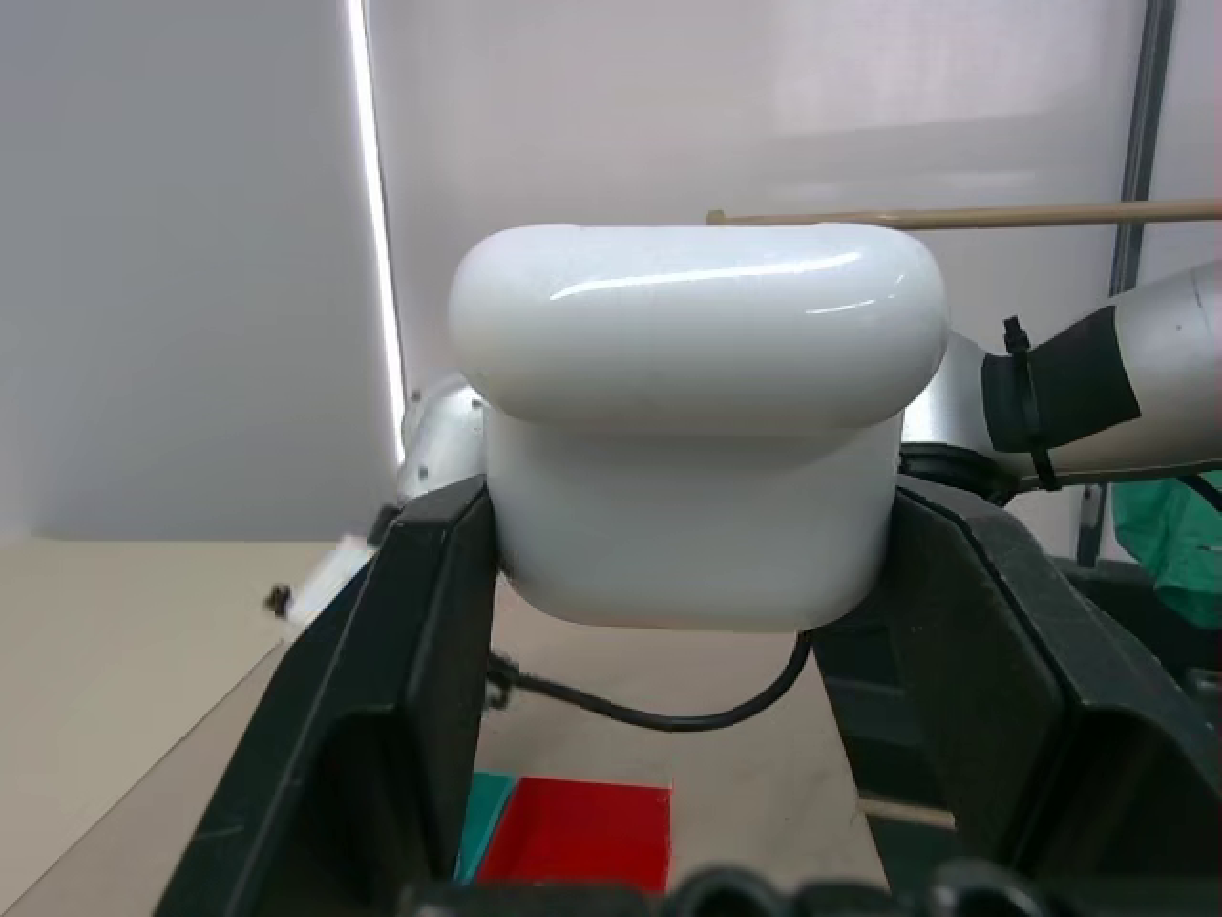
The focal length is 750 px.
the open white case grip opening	4.8 cm
